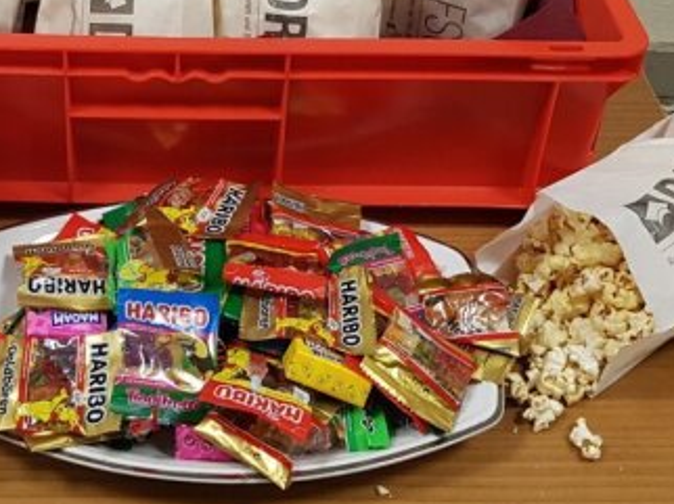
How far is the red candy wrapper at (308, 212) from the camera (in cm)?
61.6
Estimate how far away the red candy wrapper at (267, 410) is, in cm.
51.6
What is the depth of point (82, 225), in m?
0.62
